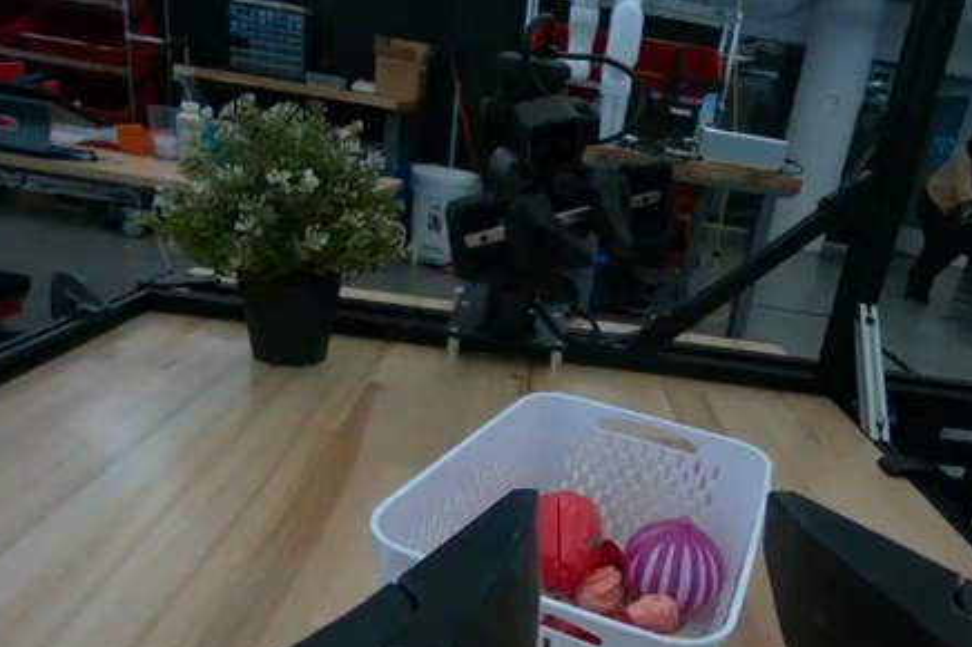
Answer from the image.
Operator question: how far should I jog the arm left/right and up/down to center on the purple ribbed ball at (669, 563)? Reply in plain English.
I'd say 31 millimetres right and 156 millimetres down.
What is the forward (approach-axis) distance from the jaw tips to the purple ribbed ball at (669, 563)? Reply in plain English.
The purple ribbed ball at (669, 563): 239 millimetres.
